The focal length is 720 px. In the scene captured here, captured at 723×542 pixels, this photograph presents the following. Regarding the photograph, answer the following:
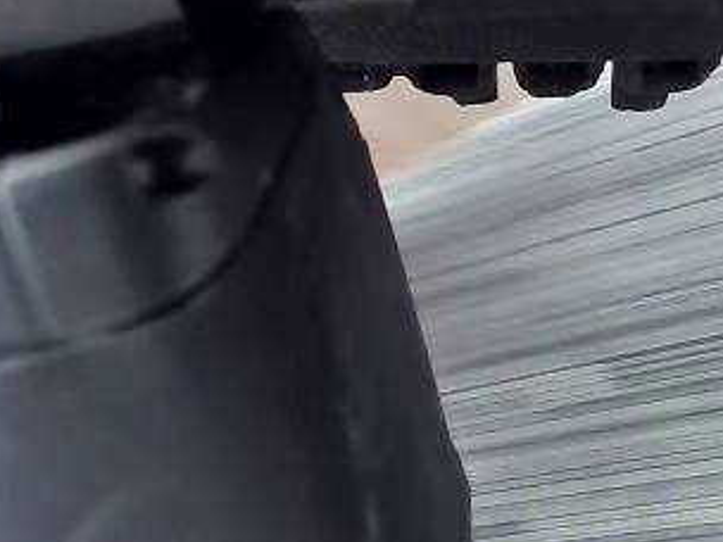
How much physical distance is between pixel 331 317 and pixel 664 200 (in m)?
0.644

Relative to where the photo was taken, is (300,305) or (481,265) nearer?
(300,305)

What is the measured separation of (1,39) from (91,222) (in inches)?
0.82

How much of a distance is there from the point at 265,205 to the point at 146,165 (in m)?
0.010

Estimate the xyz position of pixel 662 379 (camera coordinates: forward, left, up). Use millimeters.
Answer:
(619, -269, -98)

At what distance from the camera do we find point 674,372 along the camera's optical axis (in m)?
0.612

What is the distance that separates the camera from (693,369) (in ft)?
1.980

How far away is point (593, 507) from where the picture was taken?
64.2cm

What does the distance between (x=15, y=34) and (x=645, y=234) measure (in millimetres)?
654

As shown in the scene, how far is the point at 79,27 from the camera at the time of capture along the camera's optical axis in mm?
54

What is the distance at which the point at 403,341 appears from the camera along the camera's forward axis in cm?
7.7

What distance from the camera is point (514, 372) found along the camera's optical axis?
0.704m

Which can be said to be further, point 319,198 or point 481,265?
point 481,265

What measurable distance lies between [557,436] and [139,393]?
2.192 feet

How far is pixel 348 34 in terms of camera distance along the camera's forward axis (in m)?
0.073

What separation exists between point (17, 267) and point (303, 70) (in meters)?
0.028

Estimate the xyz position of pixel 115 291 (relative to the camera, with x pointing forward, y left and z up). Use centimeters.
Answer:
(4.8, 1.5, -0.1)

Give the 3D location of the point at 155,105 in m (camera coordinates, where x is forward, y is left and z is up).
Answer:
(0.049, 0.013, 0.011)

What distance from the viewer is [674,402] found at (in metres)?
0.609

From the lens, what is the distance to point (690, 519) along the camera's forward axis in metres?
0.592
